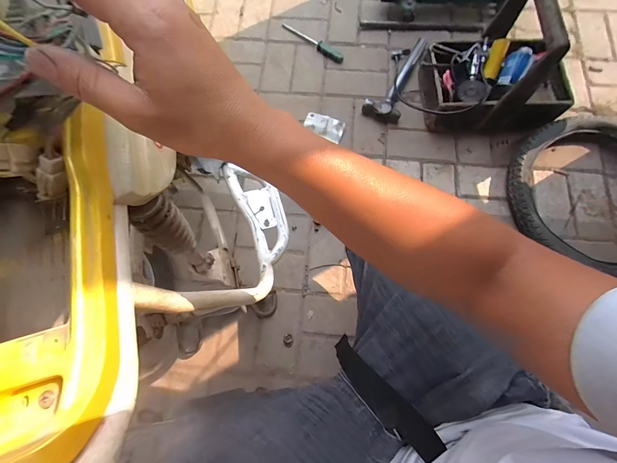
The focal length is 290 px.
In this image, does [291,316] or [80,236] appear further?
[291,316]

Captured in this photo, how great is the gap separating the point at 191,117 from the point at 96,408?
176 millimetres

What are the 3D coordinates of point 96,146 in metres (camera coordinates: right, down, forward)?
(-0.171, -0.069, 0.235)

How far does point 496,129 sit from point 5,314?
102.7 centimetres

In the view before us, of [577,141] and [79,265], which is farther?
[577,141]

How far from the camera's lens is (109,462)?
157 mm

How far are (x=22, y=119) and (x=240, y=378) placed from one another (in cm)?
63.9

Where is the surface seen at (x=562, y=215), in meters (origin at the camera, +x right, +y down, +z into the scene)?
(0.650, -0.040, 0.746)

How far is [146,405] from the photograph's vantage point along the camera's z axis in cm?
66.0

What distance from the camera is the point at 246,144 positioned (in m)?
0.187

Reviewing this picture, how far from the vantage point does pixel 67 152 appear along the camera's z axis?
221 millimetres

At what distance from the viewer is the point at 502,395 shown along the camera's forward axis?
339 mm

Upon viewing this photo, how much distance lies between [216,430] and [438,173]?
2.516 feet

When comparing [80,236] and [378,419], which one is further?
[378,419]

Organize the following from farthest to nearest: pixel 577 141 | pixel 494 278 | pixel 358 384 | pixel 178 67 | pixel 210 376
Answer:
pixel 577 141 > pixel 210 376 > pixel 358 384 > pixel 494 278 > pixel 178 67

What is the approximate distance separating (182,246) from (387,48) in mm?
898

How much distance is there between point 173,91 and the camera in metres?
0.156

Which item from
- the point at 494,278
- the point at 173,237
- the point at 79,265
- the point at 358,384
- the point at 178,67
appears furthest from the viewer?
the point at 358,384

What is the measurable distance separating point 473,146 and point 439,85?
19.1 centimetres

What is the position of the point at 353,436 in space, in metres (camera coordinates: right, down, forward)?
(0.057, 0.258, 0.367)

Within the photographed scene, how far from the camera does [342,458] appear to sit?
1.185 feet

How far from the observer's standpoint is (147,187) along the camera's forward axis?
0.857 feet

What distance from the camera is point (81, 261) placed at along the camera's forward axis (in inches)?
7.89
